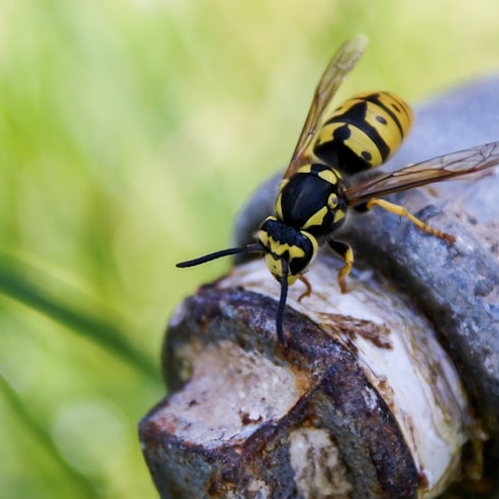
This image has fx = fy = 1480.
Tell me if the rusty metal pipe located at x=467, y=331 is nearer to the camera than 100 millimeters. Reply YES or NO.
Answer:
YES
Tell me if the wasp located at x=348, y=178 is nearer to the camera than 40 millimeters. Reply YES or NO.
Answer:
NO
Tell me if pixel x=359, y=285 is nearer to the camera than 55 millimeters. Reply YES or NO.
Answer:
NO
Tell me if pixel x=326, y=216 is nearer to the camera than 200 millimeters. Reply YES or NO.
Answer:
YES
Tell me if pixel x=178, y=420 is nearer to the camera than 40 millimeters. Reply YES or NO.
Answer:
NO
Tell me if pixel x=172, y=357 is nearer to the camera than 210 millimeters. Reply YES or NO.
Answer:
YES
